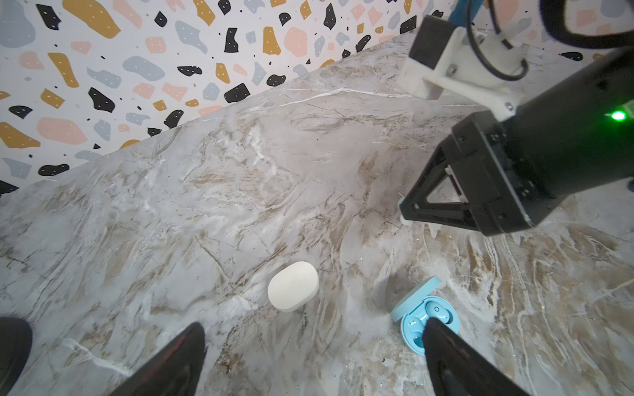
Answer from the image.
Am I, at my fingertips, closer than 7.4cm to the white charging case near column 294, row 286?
no
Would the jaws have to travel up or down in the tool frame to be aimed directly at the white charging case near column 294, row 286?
down
